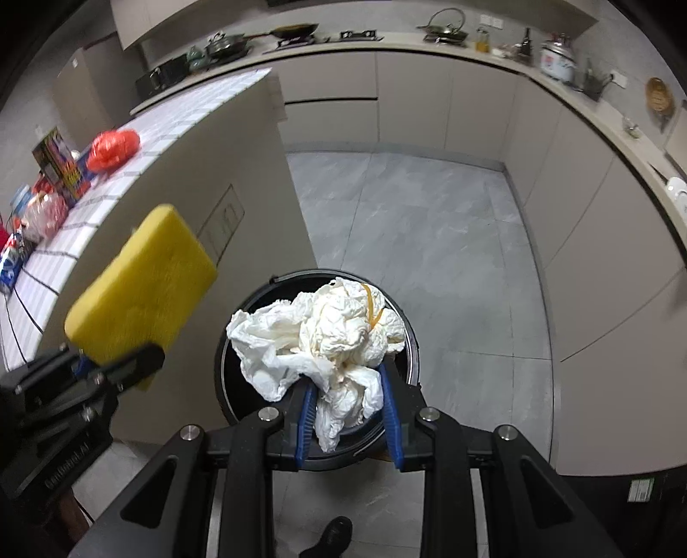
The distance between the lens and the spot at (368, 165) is 1561 millimetres.
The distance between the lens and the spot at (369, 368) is 103 millimetres.
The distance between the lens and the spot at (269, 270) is 622 millimetres.
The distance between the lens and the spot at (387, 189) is 1415 millimetres.
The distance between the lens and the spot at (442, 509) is 40 millimetres.
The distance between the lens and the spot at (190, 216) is 326 millimetres.
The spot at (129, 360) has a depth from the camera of 103 millimetres.
